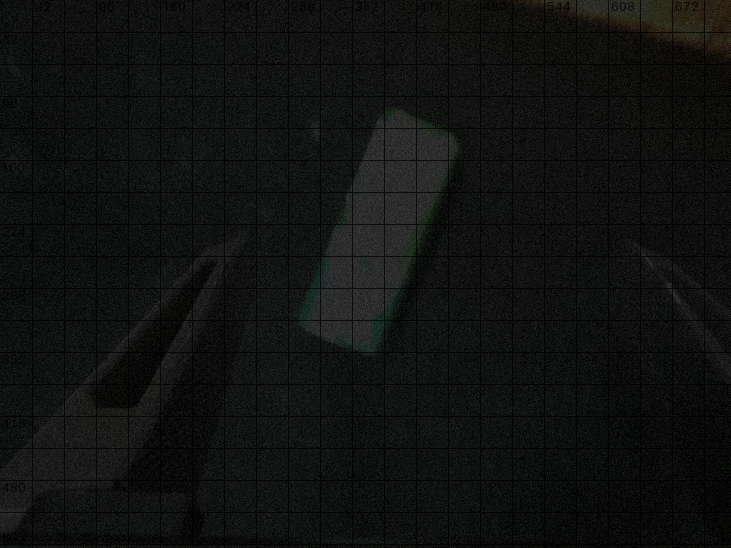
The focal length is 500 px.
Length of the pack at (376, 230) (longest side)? 3.3 in or so.
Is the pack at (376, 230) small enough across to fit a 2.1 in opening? Yes
